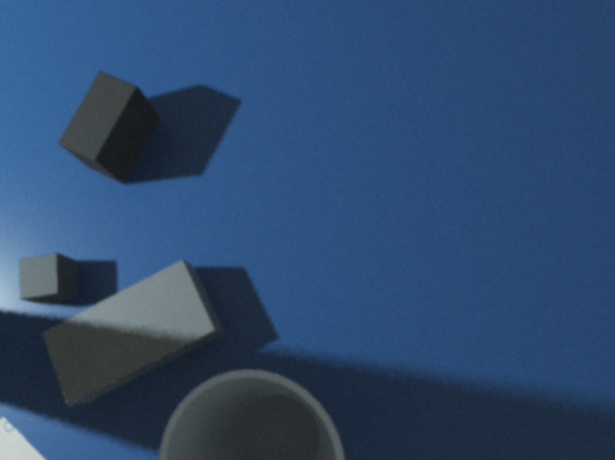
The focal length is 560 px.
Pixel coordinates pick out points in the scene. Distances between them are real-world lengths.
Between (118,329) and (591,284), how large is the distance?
26.5cm

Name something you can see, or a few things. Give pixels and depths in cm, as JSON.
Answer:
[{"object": "cube", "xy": [48, 278], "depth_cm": 32.1}, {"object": "block", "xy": [132, 333], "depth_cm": 31.0}, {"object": "cup", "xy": [247, 451], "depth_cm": 31.2}]

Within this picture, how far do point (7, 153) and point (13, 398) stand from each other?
0.555 ft

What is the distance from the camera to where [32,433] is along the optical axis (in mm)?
324

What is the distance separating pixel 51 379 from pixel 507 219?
0.958 ft

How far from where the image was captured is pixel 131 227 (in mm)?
352

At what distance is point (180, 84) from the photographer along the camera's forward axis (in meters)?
0.375

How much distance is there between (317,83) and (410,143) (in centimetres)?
7.2

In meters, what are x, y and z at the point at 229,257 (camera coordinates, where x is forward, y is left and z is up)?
(0.343, 0.049, -0.017)

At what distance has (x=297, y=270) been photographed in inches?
13.35

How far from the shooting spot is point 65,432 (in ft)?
1.060

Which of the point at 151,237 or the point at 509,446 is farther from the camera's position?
the point at 151,237

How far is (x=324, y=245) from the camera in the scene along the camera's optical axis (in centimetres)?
34.2

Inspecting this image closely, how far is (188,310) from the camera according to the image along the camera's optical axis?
31.1 centimetres

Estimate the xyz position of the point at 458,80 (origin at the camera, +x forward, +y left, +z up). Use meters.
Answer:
(0.362, -0.092, 0.093)

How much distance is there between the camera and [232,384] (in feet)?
0.777
